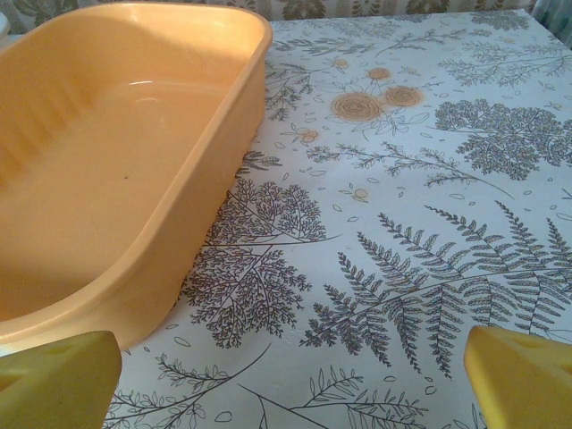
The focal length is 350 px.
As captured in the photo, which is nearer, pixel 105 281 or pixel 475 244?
pixel 105 281

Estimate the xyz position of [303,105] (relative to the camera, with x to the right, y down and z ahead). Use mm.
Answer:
(12, -87, 280)

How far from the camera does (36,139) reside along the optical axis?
0.774 ft

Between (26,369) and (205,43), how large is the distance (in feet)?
0.827

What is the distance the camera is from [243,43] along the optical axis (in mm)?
251

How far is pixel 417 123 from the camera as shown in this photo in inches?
10.27

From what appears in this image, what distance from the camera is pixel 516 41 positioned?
1.112ft

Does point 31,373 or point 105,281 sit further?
point 105,281

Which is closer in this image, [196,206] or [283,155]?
[196,206]

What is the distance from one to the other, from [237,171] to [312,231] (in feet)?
0.206

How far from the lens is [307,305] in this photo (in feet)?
0.566

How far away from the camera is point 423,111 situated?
0.888ft

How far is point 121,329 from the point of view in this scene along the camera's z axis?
13.6 cm

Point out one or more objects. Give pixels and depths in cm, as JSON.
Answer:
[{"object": "orange tray", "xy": [116, 170], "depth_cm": 23.4}]

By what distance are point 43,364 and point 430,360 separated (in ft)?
0.474

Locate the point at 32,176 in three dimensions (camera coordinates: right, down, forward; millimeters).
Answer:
(-171, -25, 230)

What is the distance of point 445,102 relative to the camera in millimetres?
278

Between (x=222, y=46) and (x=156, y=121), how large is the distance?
7.5 cm
